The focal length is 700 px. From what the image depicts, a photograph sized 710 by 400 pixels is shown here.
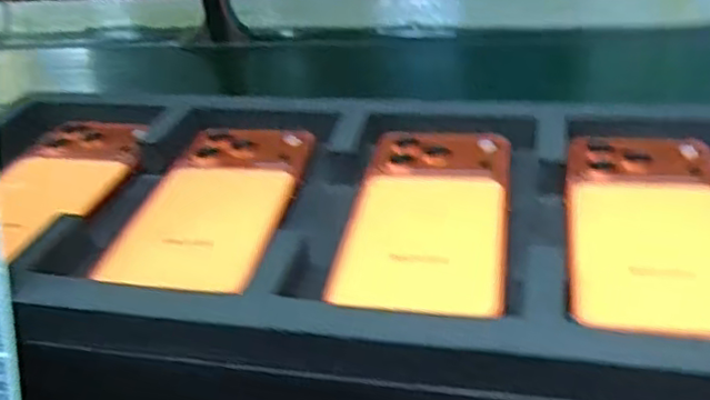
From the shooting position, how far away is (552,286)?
297mm

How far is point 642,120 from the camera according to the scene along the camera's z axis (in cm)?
40.3

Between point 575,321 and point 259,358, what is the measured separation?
0.412 ft

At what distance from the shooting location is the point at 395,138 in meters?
0.418

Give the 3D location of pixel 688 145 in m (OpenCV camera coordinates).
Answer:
(0.179, -0.028, 0.381)

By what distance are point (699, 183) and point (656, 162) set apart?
0.026m

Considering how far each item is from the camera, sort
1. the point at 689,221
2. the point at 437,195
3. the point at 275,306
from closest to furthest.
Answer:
the point at 275,306 < the point at 689,221 < the point at 437,195

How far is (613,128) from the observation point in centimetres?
40.2

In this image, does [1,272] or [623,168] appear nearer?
[1,272]

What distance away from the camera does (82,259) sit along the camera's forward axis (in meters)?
0.339

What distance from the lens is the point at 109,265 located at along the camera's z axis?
0.337 meters

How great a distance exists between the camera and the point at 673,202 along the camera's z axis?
1.106 ft

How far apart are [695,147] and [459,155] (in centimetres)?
12.4

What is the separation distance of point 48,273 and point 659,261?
269 mm

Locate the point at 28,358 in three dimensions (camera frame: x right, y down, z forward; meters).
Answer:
(-0.140, 0.069, 0.299)

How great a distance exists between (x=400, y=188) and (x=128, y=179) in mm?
162

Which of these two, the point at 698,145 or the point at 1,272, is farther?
the point at 698,145

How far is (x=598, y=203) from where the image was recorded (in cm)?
34.6

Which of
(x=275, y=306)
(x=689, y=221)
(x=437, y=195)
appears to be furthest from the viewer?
(x=437, y=195)

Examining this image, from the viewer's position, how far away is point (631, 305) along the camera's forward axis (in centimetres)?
28.0

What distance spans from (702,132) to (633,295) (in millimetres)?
164

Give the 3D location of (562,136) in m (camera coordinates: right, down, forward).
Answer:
(0.114, -0.034, 0.392)

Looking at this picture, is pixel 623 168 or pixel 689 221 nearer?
pixel 689 221
